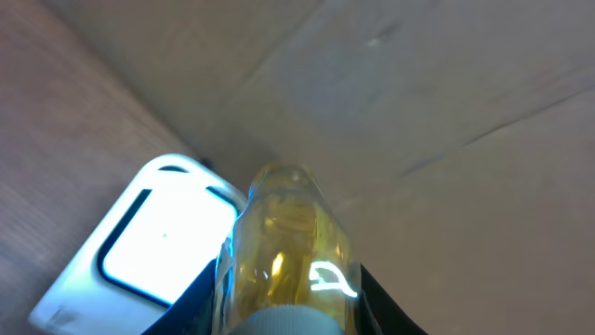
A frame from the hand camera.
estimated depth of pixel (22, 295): 197 mm
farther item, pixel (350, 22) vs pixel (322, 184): pixel (322, 184)
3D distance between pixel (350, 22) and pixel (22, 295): 287 mm
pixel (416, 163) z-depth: 244 mm
